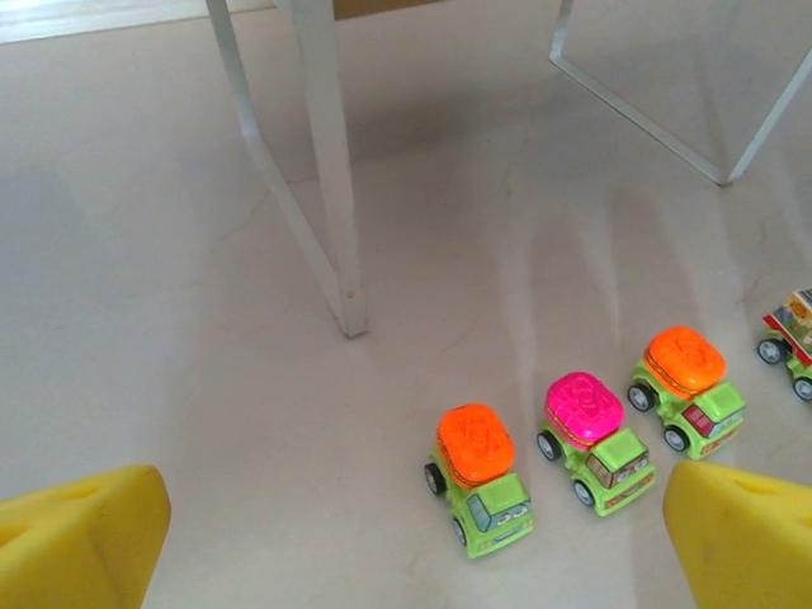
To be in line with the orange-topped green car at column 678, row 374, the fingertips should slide 11.3 cm right.
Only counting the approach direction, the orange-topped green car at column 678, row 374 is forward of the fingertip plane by 10.8 cm.
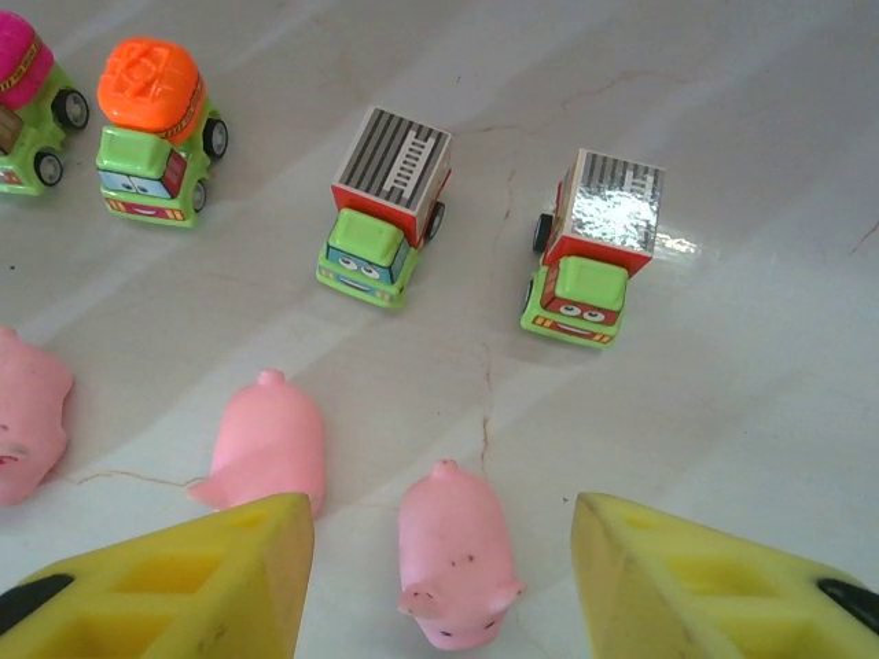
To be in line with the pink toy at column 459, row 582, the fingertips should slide 0.4 cm right.
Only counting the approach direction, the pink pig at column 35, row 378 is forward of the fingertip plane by 6.0 cm.
